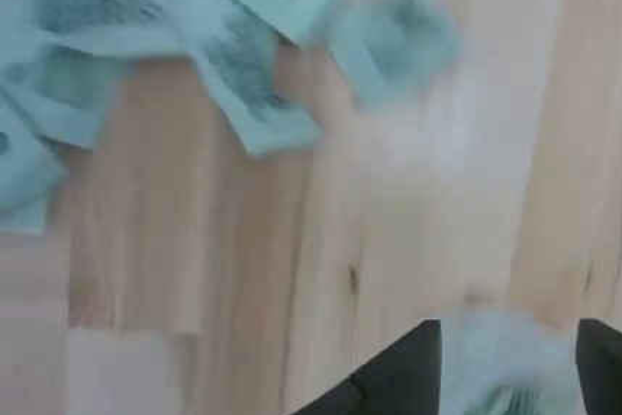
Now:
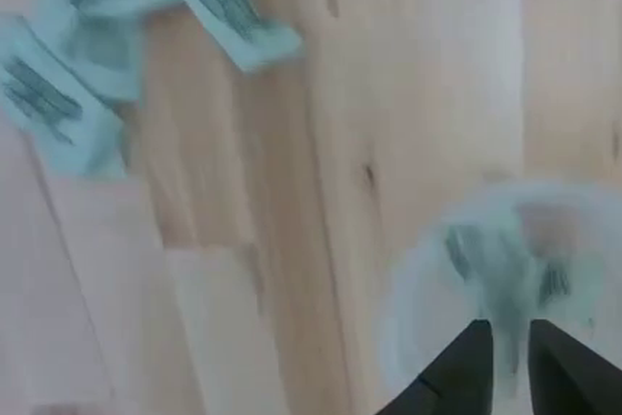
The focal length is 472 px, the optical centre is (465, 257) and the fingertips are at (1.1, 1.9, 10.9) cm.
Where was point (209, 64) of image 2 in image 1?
[199, 129]
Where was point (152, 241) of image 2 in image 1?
[53, 315]
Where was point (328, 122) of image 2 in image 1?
[322, 217]
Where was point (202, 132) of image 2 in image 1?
[167, 201]
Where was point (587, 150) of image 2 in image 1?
[565, 283]
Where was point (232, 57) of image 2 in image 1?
[238, 131]
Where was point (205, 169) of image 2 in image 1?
[158, 241]
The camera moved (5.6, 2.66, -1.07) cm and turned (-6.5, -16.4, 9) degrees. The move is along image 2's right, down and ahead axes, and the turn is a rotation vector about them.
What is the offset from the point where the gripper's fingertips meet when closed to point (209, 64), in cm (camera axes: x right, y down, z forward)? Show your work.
Match in image 1: (199, 129)
Lens distortion: small
Without the rotation = (199, 129) rotated by (6.5, 16.4, -9) degrees = (332, 118)
Disparity in x = 332 - 209 = 123 px
Pixels from centre = 332 - 465 = -133 px
Depth = (focal length × move right - pixels from centre × move ahead) / disparity = (472 × 5.6 - (-133) × (-1.07)) / 123 = (2643.2 - 142.31) / 123 = 2500.89 / 123 = 20.3 cm
Right of the camera = (x - centre x) × depth / focal length = (209 - 465) × 20.3 / 472 = -11.0 cm
Down from the camera = (y - centre y) × depth / focal length = (64 - 257) × 20.3 / 472 = -8.3 cm
Offset = (right, down, depth) - fingertips = (-11.0, -8.3, 20.3) - (1.1, 1.9, 10.9) = (-12.1, -10.2, 9.4) cm
Between the fingers? no
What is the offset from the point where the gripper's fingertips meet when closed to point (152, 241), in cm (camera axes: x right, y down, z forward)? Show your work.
Match in image 1: (53, 315)
Lens distortion: small
Without the rotation = (53, 315) rotated by (6.5, 16.4, -9) degrees = (258, 299)
Disparity in x = 258 - 152 = 106 px
Pixels from centre = 258 - 465 = -207 px
Depth = (focal length × move right - pixels from centre × move ahead) / disparity = (472 × 5.6 - (-207) × (-1.07)) / 106 = (2643.2 - 221.49) / 106 = 2421.71 / 106 = 22.8 cm
Right of the camera ≈ -15.3 cm
Down from the camera ≈ -0.8 cm
Offset = (right, down, depth) - fingertips = (-15.3, -0.8, 22.8) - (1.1, 1.9, 10.9) = (-16.4, -2.7, 11.9) cm
Between the fingers? no
